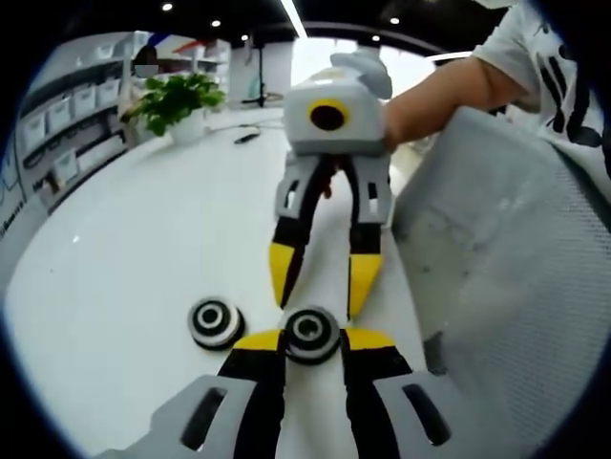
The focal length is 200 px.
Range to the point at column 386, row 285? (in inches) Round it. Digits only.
7

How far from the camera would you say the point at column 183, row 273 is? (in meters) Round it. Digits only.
0.18

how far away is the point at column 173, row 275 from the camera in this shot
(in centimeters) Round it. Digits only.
17

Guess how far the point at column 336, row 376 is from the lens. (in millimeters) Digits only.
115

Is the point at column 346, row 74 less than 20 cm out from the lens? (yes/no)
yes

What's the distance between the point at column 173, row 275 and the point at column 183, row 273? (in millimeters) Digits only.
13

